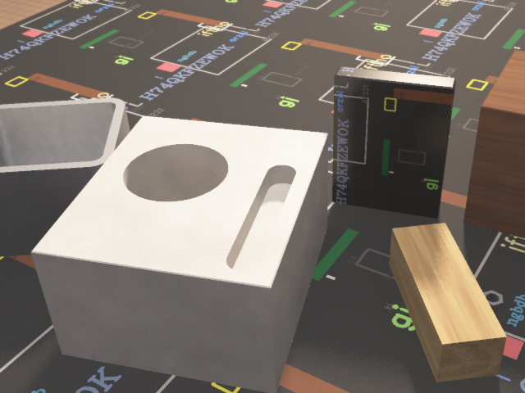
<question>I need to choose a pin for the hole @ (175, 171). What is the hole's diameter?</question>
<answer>approximately 5.2 centimetres</answer>
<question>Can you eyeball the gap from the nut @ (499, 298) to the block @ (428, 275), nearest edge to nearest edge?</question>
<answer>approximately 0.8 centimetres</answer>
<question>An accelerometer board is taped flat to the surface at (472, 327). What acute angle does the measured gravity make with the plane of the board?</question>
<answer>approximately 90 degrees</answer>
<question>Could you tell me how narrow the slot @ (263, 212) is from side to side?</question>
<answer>approximately 1.4 centimetres</answer>
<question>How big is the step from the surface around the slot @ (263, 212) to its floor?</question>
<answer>approximately 1.1 centimetres</answer>
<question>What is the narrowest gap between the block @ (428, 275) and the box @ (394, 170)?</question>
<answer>approximately 3.5 centimetres</answer>
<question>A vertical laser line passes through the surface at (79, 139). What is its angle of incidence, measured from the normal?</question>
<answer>approximately 90 degrees</answer>
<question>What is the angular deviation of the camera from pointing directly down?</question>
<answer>approximately 55 degrees</answer>
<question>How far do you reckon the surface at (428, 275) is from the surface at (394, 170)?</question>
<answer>approximately 8.4 centimetres</answer>
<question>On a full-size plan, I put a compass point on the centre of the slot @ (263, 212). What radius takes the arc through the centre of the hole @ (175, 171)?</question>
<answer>approximately 5.7 centimetres</answer>
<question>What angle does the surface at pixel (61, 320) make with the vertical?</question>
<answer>approximately 0 degrees</answer>
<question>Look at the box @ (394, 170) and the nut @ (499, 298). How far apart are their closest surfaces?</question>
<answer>approximately 6.8 centimetres</answer>
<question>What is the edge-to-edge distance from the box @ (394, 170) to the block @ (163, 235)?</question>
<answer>approximately 2.6 centimetres</answer>
